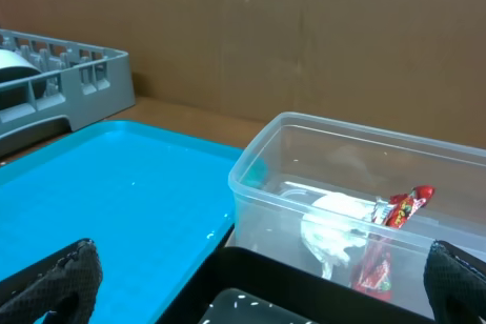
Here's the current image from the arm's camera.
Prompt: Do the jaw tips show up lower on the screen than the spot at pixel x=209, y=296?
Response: No.

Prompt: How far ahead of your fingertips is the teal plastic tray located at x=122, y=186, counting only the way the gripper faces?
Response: Around 29.3 cm forward.

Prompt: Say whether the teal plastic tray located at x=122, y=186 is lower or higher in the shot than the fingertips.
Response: In the shot, the teal plastic tray located at x=122, y=186 appears higher than the fingertips.

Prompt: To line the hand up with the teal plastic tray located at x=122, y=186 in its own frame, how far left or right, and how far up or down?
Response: You'd move 17.8 cm left and 17.0 cm down.

